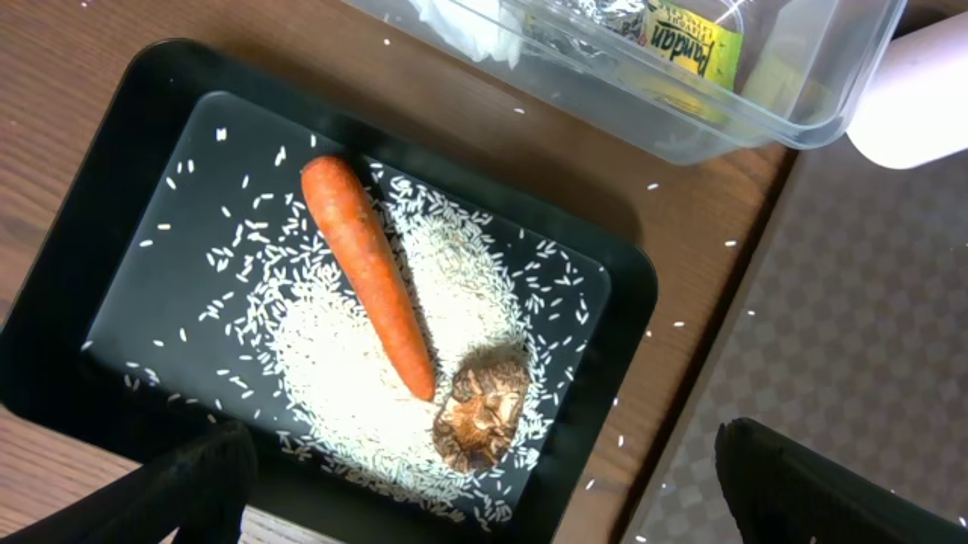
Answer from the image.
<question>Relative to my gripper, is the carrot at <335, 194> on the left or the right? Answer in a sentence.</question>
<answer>To line up with the carrot at <335, 194>, the gripper must shift left.</answer>
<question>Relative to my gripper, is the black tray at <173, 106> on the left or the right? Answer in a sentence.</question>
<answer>To line up with the black tray at <173, 106>, the gripper must shift left.</answer>
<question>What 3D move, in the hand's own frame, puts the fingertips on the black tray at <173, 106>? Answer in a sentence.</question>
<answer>The hand-frame displacement from the fingertips to the black tray at <173, 106> is 6.3 inches left, 1.6 inches up and 7.4 inches forward.</answer>
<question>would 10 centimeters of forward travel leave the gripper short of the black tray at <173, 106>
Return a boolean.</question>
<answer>true</answer>
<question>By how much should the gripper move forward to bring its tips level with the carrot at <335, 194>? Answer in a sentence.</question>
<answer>The forward offset of the carrot at <335, 194> from the gripper's fingertips along the gripper's pointing direction is 6.3 inches.</answer>
